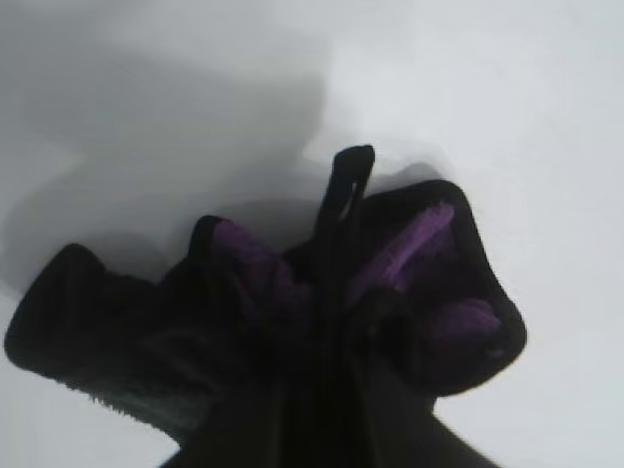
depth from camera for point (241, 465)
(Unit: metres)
0.071
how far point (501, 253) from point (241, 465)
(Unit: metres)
0.124
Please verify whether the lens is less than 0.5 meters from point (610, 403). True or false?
true
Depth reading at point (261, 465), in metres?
0.071
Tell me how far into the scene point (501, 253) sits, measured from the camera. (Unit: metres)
0.173
